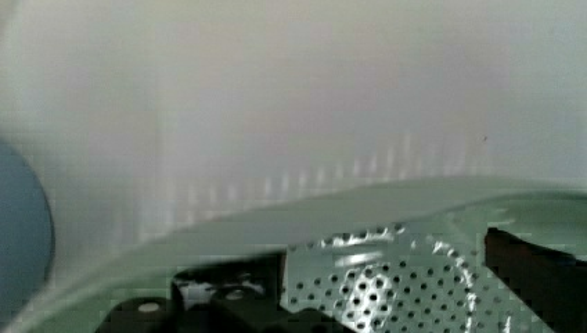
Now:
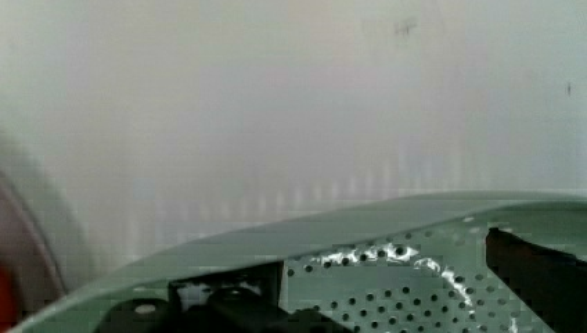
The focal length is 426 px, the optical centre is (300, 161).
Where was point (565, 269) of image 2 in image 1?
on the gripper
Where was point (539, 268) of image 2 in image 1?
on the gripper
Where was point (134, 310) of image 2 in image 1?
on the gripper
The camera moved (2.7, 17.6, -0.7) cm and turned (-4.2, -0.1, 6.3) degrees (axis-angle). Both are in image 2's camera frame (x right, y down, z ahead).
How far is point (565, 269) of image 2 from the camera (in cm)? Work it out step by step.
Match in image 1: it moves with the camera, so can't triangulate
Depth by eye ≈ 12.3 cm
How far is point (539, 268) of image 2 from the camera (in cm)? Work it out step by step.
Match in image 1: it moves with the camera, so can't triangulate
Depth by eye ≈ 13.6 cm
